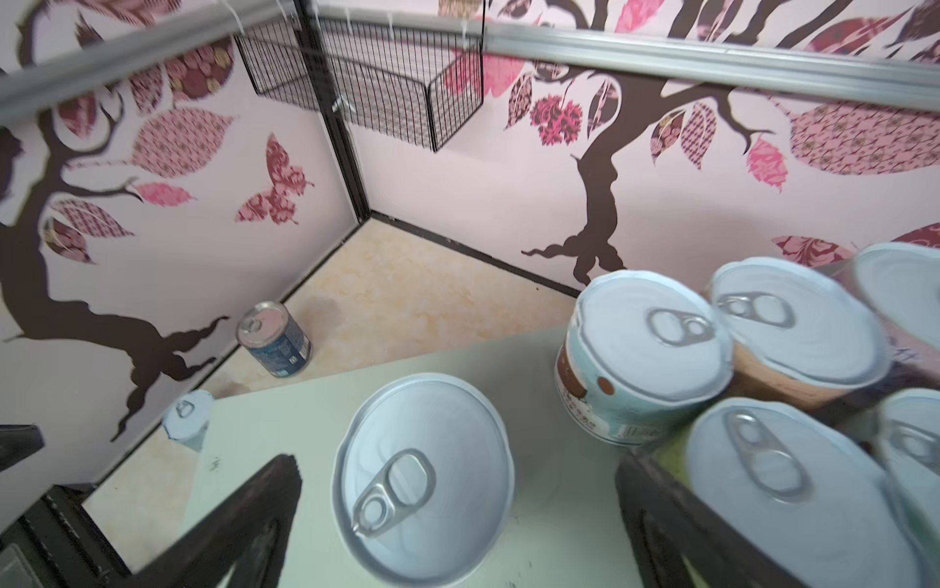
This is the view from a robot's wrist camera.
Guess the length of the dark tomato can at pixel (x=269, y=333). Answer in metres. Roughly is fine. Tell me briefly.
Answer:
Measured end to end, the dark tomato can at pixel (x=269, y=333) is approximately 0.13 metres.
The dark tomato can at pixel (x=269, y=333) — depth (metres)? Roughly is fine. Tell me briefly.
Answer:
The dark tomato can at pixel (x=269, y=333) appears at a camera distance of 0.54 metres.
